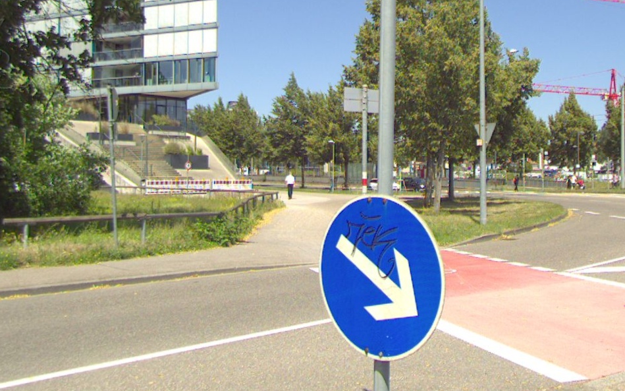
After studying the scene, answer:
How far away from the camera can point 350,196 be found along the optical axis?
2442 millimetres

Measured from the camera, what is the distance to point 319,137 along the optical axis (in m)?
66.3

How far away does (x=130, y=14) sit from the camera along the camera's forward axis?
16108mm

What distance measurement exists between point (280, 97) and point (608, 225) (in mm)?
58868

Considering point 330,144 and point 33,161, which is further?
point 330,144

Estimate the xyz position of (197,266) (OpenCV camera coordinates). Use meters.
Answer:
(-1.80, 1.06, 10.33)

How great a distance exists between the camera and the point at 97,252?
37.1 ft

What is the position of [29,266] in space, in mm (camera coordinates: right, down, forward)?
(-4390, 1043, 10280)

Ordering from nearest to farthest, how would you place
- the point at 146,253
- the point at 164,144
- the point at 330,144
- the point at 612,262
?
the point at 612,262, the point at 146,253, the point at 164,144, the point at 330,144

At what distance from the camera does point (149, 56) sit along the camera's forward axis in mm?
68995

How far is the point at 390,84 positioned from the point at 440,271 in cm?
1763

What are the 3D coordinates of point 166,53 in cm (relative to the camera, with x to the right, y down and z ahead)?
(-1532, -1439, 6778)

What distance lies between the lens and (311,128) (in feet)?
242

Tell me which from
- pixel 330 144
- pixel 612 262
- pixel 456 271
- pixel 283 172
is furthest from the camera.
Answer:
pixel 330 144

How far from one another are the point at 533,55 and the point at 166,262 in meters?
26.2

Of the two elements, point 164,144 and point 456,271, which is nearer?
point 456,271

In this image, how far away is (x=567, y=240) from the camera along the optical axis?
1483cm

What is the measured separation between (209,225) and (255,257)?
11.5 feet

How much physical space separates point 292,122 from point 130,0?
58529 millimetres

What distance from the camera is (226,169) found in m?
58.6

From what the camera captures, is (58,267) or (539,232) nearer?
(58,267)

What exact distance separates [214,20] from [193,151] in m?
15.7

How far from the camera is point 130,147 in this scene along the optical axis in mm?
56435
